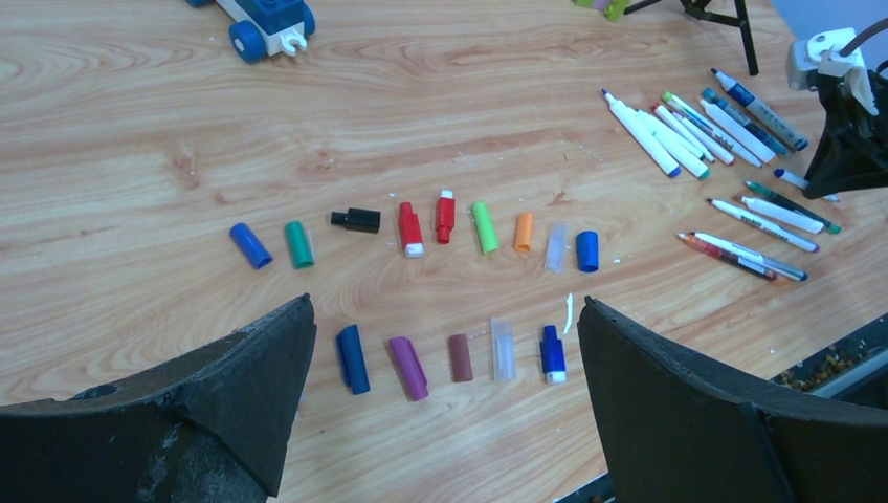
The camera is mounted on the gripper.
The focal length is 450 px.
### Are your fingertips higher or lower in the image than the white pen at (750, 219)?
lower

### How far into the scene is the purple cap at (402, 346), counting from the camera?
approximately 0.289 m

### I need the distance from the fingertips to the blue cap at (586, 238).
approximately 0.243 m

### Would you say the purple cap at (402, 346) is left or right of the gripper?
left

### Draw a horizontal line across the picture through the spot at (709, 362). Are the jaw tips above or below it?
above

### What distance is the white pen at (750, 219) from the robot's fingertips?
approximately 0.418 m

